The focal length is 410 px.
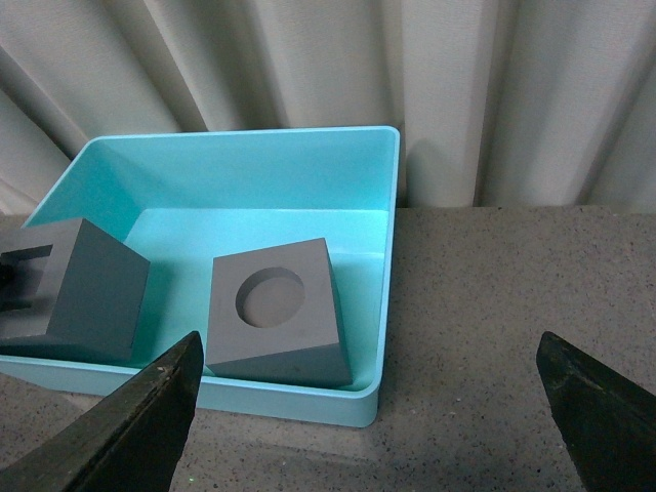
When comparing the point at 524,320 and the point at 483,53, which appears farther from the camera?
the point at 524,320

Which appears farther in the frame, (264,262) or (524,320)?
(524,320)

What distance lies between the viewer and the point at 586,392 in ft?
0.271

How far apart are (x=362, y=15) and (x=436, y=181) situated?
167 mm

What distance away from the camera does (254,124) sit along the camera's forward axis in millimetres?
417

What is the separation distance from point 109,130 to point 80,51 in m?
0.089

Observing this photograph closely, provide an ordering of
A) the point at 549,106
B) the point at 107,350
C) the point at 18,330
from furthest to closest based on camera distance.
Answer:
1. the point at 549,106
2. the point at 107,350
3. the point at 18,330

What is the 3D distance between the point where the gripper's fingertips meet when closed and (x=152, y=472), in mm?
51

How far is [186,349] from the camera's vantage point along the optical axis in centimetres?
9.0

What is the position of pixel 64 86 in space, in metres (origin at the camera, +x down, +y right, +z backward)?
(-0.148, -0.238, -0.364)

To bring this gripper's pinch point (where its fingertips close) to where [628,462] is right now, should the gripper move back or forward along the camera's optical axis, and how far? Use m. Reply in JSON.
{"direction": "back", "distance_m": 0.027}

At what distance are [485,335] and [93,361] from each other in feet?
1.042

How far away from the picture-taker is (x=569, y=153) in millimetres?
361

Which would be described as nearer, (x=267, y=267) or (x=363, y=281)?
(x=267, y=267)

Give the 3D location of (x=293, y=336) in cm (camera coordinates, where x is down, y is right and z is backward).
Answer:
(5.6, -2.3, -26.7)

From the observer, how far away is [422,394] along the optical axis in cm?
31.2

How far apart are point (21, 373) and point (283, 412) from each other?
0.655 feet

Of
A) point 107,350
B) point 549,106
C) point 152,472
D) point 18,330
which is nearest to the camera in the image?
point 152,472

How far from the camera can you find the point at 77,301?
0.296 m

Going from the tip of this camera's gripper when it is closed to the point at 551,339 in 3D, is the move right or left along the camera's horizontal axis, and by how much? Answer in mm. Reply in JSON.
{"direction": "right", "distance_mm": 45}

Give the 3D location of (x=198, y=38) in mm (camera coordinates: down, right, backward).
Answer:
(-174, -106, -331)

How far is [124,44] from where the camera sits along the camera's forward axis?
0.347 m

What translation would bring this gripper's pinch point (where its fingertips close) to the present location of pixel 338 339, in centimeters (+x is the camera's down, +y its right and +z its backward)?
(3.4, -0.1, -15.9)

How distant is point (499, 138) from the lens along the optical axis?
0.413m

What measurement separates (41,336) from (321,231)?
255mm

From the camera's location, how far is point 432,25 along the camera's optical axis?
0.952 feet
